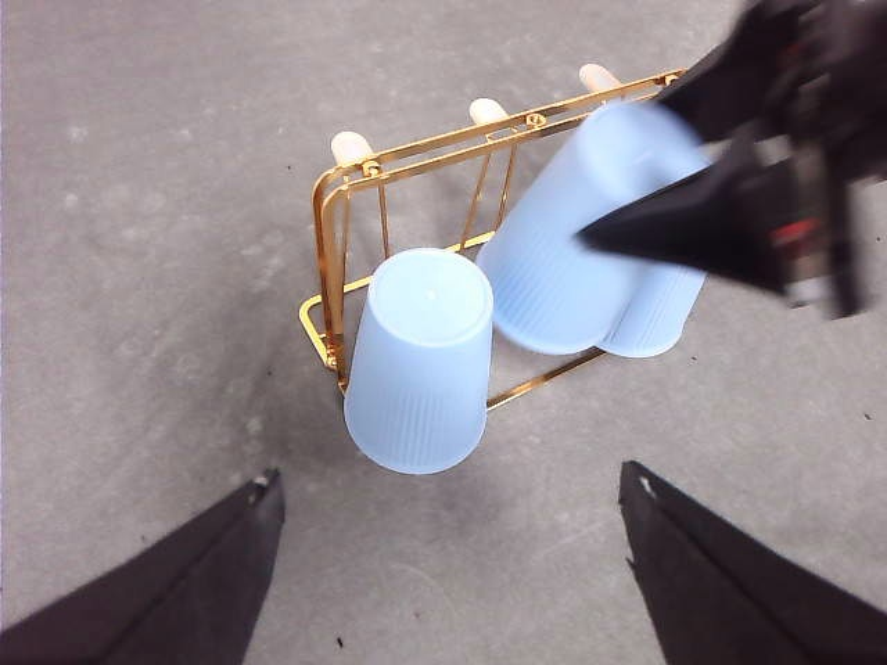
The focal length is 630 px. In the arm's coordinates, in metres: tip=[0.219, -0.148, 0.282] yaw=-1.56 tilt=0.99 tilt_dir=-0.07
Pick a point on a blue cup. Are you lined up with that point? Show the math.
Blue cup: at (420, 366)
Going straight down, the gripper lands: below the image
Offset right in the image ≈ -0.003 m
Offset up in the image ≈ 0.103 m
Image right, in the arm's axes = (cos(yaw), sin(yaw)) = (cos(-1.56), sin(-1.56)) = (0.011, -1.000)
Image up, in the arm's axes = (-sin(yaw), cos(yaw)) = (1.000, 0.011)
Move = offset right * image right + offset up * image up = -0.003 * (0.011, -1.000) + 0.103 * (1.000, 0.011) = (0.103, 0.004) m
Goal = tip + move = (0.219, -0.148) + (0.103, 0.004) = (0.322, -0.144) m
Length of the move = sqrt(0.103^2 + 0.004^2) = 0.103 m
Lined up (within 0.02 m)? 0.103 >= 0.02, so no
